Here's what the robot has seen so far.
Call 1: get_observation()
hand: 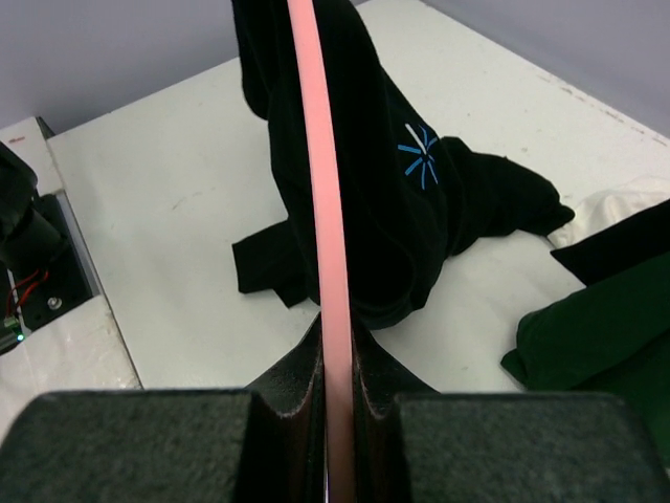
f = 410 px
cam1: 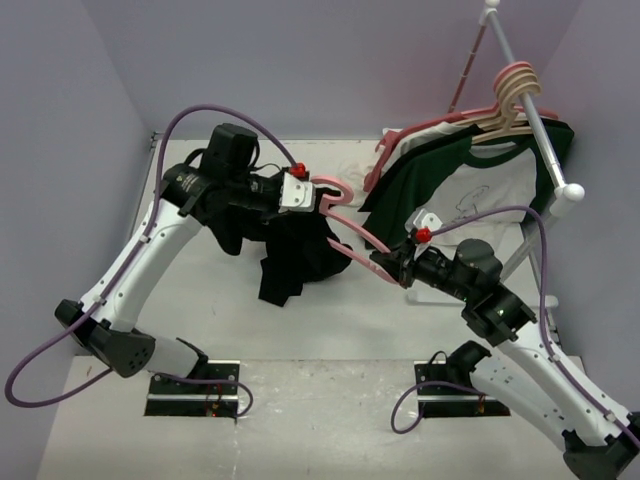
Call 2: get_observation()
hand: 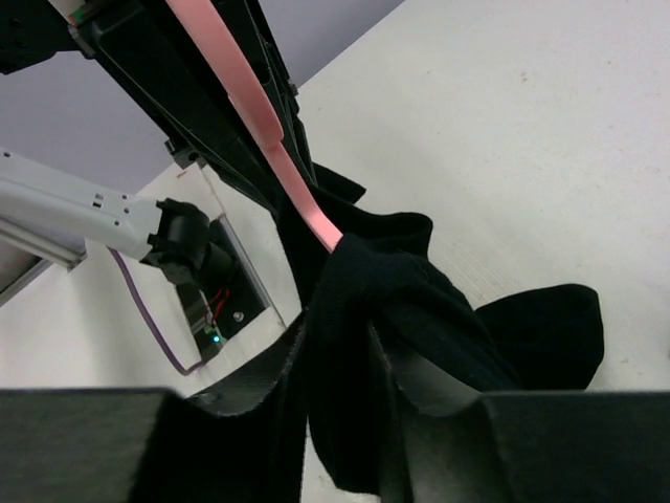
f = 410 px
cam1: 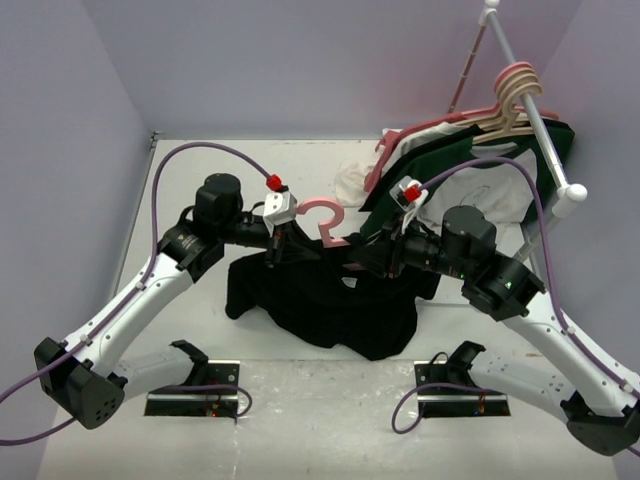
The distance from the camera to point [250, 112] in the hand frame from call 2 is 10.3 cm.
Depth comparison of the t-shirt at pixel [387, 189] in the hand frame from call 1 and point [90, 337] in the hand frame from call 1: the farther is point [90, 337] in the hand frame from call 1.
